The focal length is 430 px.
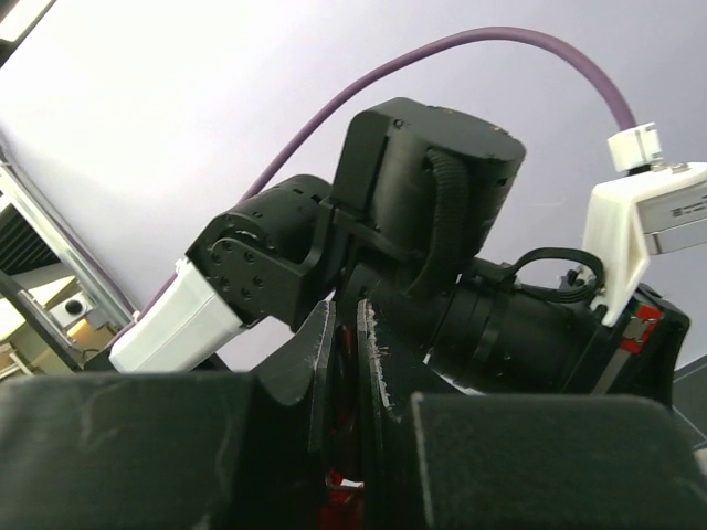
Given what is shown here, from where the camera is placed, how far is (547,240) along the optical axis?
60.8 centimetres

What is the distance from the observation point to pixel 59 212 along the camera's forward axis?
717 millimetres

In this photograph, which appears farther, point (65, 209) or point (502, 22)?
point (65, 209)

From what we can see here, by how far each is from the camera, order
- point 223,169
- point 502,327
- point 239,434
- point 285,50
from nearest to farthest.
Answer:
point 239,434, point 502,327, point 285,50, point 223,169

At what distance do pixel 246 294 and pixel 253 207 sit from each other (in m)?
0.05

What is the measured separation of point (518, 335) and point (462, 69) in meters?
0.48

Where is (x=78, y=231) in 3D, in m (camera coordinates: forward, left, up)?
(0.720, 0.464, 0.056)

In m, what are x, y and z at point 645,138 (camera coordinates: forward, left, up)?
(0.191, -0.129, 0.056)

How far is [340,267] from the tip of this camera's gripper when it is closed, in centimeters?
7.1

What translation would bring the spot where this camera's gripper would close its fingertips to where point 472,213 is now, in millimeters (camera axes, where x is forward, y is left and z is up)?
(19, -48, 38)

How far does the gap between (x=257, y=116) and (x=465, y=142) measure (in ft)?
1.74

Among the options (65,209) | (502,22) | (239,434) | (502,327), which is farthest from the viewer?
(65,209)

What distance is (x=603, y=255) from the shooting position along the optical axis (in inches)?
7.19

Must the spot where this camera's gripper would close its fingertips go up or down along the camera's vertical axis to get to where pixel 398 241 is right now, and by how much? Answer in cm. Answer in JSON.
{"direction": "up", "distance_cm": 2.8}

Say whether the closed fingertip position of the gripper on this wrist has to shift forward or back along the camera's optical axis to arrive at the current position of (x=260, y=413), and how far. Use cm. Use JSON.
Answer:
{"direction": "back", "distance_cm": 10.9}

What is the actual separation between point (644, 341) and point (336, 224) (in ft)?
0.45

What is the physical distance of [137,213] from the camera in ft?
2.29

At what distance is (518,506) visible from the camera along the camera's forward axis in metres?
0.03

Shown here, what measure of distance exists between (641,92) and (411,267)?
54.4cm

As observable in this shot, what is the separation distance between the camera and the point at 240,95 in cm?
62.5

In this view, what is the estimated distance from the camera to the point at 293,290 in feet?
0.69

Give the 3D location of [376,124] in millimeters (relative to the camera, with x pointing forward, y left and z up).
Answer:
(174, -8, 57)

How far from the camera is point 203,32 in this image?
61.0 centimetres

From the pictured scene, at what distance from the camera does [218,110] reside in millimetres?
635

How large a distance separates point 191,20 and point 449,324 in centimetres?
62.1

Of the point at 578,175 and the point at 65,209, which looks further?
the point at 65,209

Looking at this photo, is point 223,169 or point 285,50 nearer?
point 285,50
